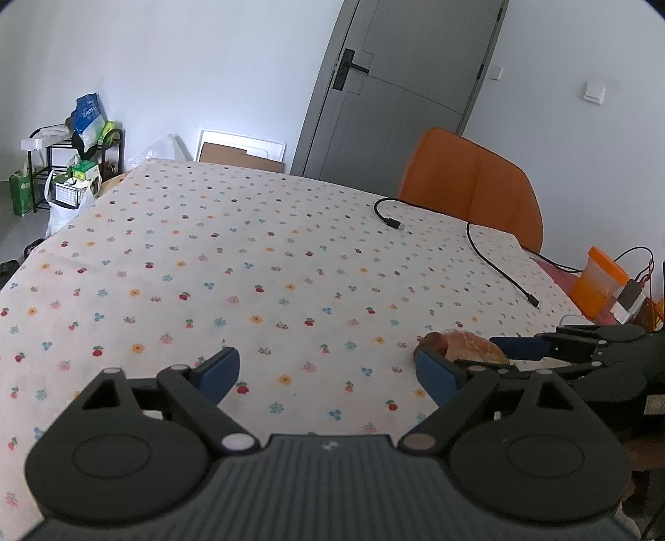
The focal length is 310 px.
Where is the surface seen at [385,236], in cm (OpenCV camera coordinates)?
(6.9, -5.3, 38.4)

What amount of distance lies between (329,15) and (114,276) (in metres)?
1.661

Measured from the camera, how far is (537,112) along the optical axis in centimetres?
103.3

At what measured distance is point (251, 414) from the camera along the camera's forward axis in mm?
149

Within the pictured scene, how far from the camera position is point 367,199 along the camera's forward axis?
0.477 m

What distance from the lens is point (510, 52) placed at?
1152 mm

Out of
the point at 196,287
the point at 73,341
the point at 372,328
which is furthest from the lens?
the point at 372,328

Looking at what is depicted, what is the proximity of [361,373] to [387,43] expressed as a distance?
1714mm

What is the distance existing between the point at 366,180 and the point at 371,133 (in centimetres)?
28.5

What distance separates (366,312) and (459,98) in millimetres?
1800

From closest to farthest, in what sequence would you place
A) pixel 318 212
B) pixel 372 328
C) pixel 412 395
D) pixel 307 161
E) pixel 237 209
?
pixel 412 395 < pixel 372 328 < pixel 237 209 < pixel 318 212 < pixel 307 161

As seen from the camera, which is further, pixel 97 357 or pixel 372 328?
pixel 372 328

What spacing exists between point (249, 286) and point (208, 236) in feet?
0.256

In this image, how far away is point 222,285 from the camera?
223mm

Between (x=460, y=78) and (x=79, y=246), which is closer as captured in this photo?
(x=79, y=246)

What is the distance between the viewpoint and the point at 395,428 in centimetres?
16.7

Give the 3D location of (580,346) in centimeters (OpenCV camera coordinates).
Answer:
(18.6, 5.1, 17.0)

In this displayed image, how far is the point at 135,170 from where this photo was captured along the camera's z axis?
13.74 inches

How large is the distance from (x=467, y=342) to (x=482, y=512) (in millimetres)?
199

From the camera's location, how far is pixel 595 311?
0.426m

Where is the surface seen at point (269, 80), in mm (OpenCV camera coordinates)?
(-314, -1021, 1342)

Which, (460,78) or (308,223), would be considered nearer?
(308,223)

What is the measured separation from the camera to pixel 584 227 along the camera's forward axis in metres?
0.835
